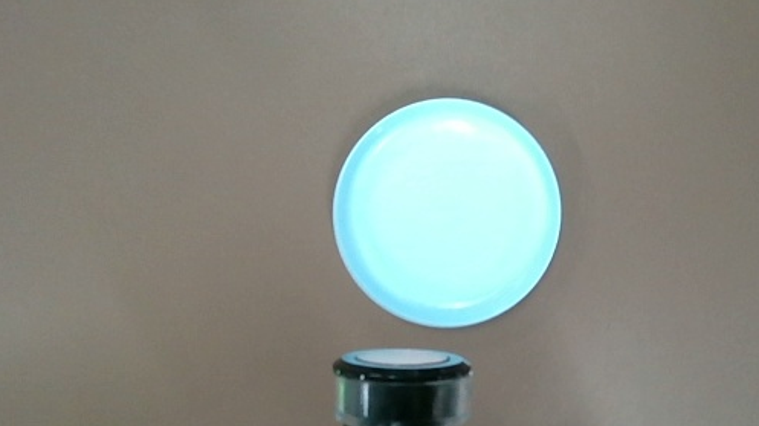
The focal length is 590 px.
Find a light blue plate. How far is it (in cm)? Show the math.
Position in the image: (446, 206)
Edge pixels: (366, 293), (527, 132)
Size in pixels = √((527 − 366)² + (293 − 132)²) = 228 px
Actual size ≈ 18.6 cm
Distance from the camera = focal length × actual size / size in pixels = 590 × 18.6 / 228 = 48.1 cm
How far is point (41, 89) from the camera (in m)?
0.492
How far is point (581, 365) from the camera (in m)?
0.529
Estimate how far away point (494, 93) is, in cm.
48.0
